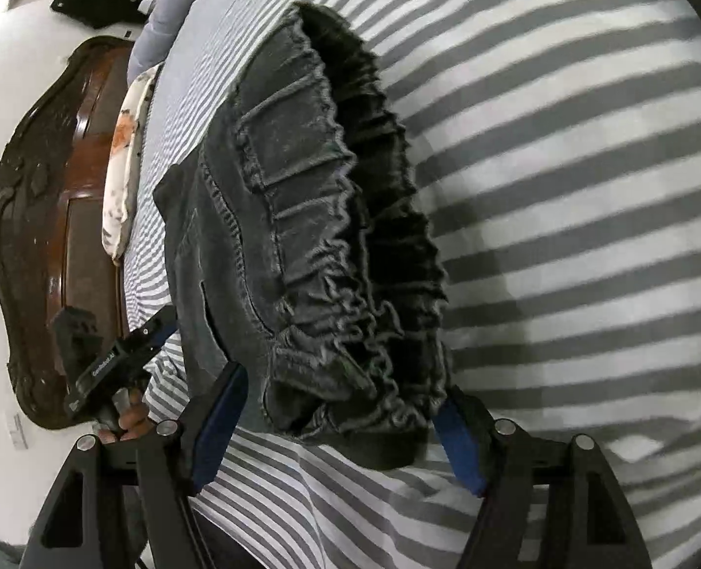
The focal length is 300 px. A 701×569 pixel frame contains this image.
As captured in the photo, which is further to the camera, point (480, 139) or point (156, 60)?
point (156, 60)

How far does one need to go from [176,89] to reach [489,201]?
1.860 ft

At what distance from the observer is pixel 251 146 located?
93 mm

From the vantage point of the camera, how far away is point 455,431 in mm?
74

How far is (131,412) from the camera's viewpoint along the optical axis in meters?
0.25

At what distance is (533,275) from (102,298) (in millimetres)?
1300

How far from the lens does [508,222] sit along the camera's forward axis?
0.07 m

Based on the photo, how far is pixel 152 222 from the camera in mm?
431

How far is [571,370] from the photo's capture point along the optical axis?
0.194ft

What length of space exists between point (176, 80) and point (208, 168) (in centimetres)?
51.4

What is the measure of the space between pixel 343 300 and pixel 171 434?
0.192 ft

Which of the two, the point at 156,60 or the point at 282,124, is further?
the point at 156,60

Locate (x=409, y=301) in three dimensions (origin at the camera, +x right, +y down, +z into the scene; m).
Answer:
(0.015, 0.005, 0.078)

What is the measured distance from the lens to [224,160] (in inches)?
4.24

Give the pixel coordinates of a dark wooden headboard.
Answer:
[51, 228]

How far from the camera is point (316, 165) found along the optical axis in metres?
0.08

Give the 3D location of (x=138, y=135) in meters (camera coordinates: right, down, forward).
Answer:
(-0.636, -0.460, 0.672)

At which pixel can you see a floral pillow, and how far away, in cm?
(124,159), 63.5 cm

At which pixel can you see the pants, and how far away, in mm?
(316, 228), 78 mm

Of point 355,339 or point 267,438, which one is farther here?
point 267,438
